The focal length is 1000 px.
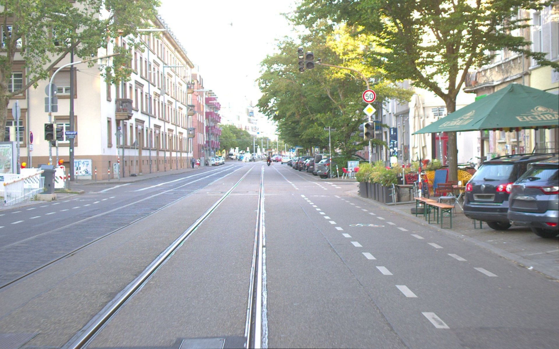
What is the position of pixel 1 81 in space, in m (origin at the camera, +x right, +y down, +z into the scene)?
(-18.35, -5.90, 66.25)

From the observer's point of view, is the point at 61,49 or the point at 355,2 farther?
the point at 61,49

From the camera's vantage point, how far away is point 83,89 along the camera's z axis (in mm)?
66163

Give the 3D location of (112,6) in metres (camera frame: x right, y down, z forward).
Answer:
(-11.17, -11.04, 67.52)

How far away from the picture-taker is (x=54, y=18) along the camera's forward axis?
6620 cm

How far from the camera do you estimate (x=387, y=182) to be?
3535cm

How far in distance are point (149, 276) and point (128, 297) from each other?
2025 millimetres

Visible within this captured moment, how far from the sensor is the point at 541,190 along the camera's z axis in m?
16.6

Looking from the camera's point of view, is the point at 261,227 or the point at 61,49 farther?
the point at 61,49

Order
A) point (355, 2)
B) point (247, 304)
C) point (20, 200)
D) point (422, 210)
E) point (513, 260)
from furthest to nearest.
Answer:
1. point (20, 200)
2. point (355, 2)
3. point (422, 210)
4. point (513, 260)
5. point (247, 304)

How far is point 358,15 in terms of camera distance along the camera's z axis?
32040mm

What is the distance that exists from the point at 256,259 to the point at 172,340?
259 inches

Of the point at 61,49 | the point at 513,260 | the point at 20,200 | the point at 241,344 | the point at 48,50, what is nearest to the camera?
the point at 241,344

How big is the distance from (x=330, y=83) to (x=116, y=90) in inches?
581

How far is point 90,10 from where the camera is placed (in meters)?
66.2

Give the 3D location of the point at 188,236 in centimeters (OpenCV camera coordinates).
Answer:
(-174, 127, 1943)

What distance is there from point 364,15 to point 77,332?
80.4 feet

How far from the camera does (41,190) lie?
39.4m

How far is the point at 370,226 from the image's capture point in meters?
22.3

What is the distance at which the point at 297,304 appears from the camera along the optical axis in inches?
411

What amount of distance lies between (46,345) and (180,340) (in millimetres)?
1100

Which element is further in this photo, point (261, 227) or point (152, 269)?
point (261, 227)

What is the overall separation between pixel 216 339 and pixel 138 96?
2861 inches
